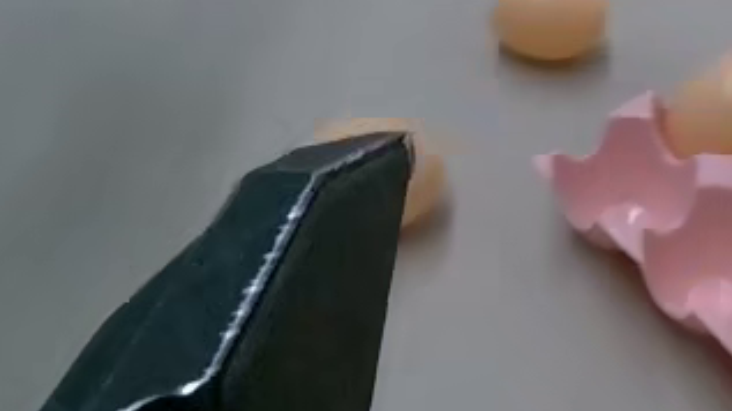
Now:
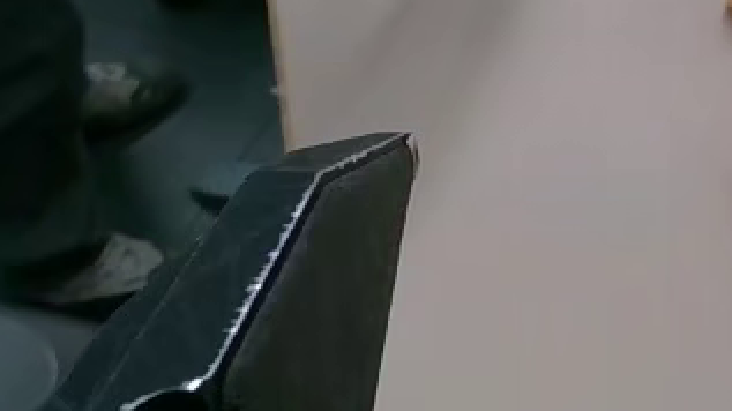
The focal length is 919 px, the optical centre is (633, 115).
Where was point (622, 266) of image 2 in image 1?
[402, 401]
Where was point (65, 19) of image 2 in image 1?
out of view
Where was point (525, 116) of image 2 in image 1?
hidden
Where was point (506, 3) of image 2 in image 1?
[212, 85]
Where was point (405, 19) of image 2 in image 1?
[70, 130]
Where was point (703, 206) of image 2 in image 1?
[500, 294]
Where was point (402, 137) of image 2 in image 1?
on the gripper
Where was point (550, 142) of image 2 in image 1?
hidden
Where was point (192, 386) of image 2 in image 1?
on the gripper
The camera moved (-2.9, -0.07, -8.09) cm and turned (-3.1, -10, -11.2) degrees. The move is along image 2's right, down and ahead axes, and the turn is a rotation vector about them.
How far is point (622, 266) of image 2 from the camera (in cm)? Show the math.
Same point in image 1: (402, 401)
Lens distortion: small
Without the rotation = (402, 401) rotated by (3.1, 10, 11.2) degrees = (524, 307)
Shift in x = 524 - 622 = -98 px
Pixels from centre = 524 - 633 = -109 px
Depth = (focal length × move right - pixels from centre × move ahead) / shift = (919 × (-2.9) - (-109) × (-8.09)) / (-98) = (-2665.1 - 881.81) / (-98) = -3546.91 / (-98) = 36.2 cm
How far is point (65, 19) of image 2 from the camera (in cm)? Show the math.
Same point in image 1: out of view, so can't triangulate
Estimated depth ≈ 83.3 cm
